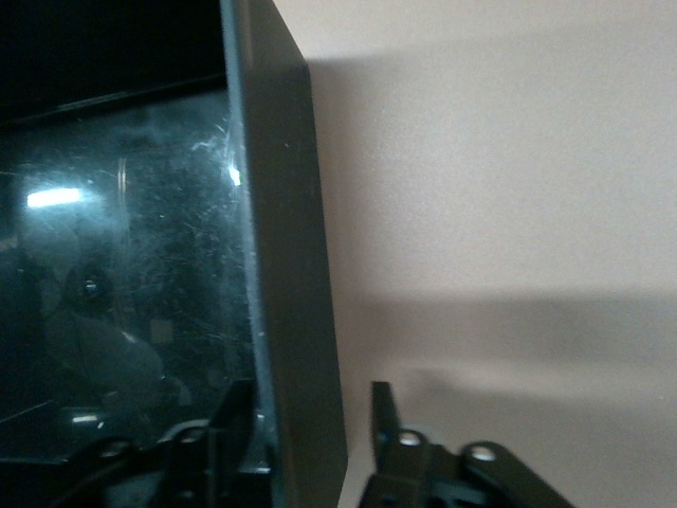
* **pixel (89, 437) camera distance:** 0.262 meters
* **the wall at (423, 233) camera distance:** 0.206 meters
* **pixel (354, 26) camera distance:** 0.211 meters
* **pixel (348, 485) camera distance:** 0.218 meters
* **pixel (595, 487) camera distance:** 0.187 meters
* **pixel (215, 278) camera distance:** 0.233 meters
